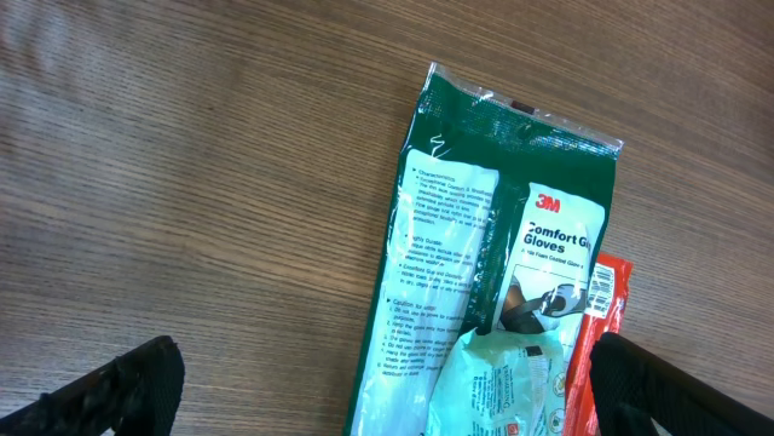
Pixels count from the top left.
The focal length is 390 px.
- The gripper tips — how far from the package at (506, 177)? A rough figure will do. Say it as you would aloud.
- fourteen centimetres
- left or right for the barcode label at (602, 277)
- right
